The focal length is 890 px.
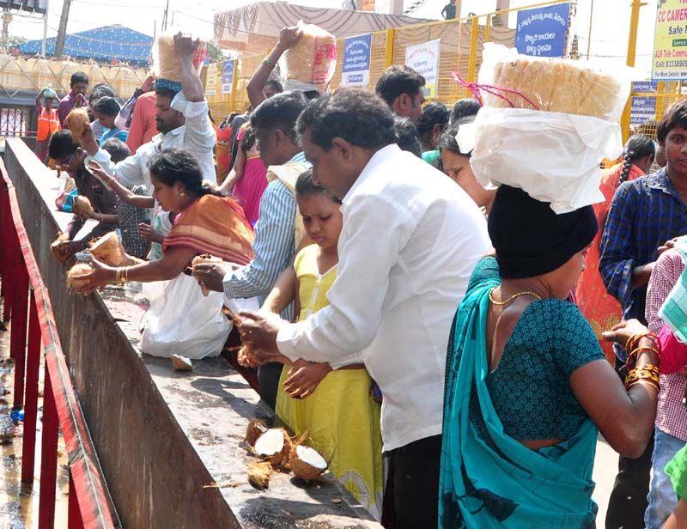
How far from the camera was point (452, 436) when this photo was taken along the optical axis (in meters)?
2.03

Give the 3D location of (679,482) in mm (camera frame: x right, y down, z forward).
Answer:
(651, 422, 1725)

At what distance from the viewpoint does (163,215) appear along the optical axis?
165 inches

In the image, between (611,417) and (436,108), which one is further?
(436,108)

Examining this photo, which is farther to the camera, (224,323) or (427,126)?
(427,126)

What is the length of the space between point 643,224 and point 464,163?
2.61 feet

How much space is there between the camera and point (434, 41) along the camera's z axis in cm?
998

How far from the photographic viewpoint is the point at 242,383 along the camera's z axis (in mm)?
3537

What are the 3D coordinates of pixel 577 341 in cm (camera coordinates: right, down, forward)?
(49, 16, 185)

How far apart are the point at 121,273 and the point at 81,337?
132 cm

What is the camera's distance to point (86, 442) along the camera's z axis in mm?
3289

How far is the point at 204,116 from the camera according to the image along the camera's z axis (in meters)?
5.31

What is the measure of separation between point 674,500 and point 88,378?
3.18 m

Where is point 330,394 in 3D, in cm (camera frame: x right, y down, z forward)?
(-4, 43, 296)

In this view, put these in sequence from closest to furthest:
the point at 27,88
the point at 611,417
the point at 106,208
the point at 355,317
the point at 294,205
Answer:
the point at 611,417, the point at 355,317, the point at 294,205, the point at 106,208, the point at 27,88

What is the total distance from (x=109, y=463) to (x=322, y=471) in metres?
1.92

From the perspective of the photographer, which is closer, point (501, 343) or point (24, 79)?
point (501, 343)

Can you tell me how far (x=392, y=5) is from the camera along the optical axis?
91.6 feet

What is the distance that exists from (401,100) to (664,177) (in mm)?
1749

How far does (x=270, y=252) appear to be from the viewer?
3.36 meters

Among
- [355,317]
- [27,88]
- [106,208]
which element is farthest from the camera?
[27,88]

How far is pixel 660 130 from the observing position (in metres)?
3.48

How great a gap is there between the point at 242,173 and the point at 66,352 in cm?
164
